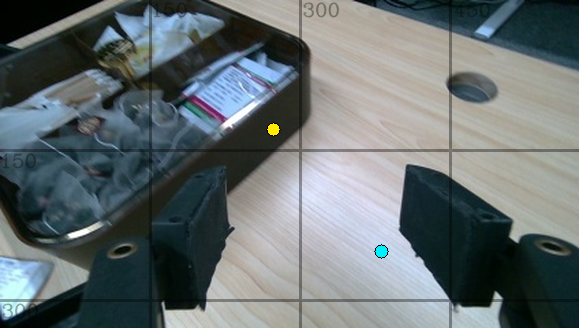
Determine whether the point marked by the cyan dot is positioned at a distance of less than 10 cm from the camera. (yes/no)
no
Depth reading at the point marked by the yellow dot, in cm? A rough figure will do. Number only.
25
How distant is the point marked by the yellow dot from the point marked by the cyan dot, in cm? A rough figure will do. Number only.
13
